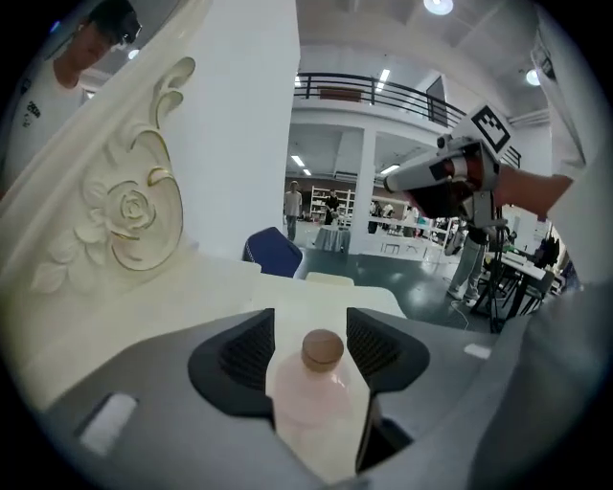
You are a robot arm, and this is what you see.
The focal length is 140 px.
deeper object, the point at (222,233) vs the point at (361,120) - the point at (361,120)
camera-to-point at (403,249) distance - 297 cm
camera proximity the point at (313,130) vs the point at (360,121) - the point at (360,121)
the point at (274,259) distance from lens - 59 cm
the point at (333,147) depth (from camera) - 302 cm
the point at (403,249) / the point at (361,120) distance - 278 cm
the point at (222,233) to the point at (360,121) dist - 283 cm
